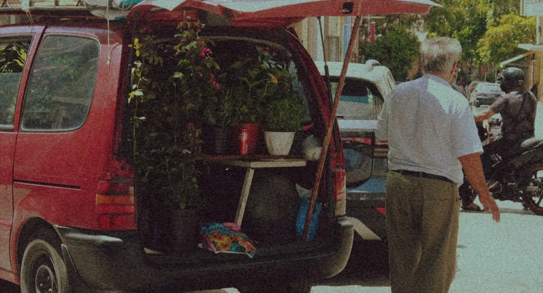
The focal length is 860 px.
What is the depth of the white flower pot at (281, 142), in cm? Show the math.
Opposite edges: (264, 136), (294, 136)
Actual span ≈ 19.9 cm
Span in the image = 294 - 264 = 30 px
Distance from the camera = focal length × actual span / span in the image = 860 × 19.9 / 30 = 570.5 cm
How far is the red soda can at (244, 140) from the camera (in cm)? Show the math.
Opposite edges: (243, 128), (243, 155)
Actual span ≈ 17.0 cm
Span in the image = 155 - 128 = 27 px
Distance from the camera = focal length × actual span / span in the image = 860 × 17.0 / 27 = 541.5 cm
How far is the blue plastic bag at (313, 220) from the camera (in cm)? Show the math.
Opposite edges: (307, 197), (300, 236)
Actual span ≈ 26.6 cm
Span in the image = √((307 - 300)² + (236 - 197)²) = 40 px
Distance from the camera = focal length × actual span / span in the image = 860 × 26.6 / 40 = 571.9 cm
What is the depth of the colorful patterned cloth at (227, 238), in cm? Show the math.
Opposite edges: (199, 244), (256, 251)
Actual span ≈ 34.2 cm
Span in the image = √((256 - 199)² + (251 - 244)²) = 57 px
Distance from the camera = focal length × actual span / span in the image = 860 × 34.2 / 57 = 516.0 cm
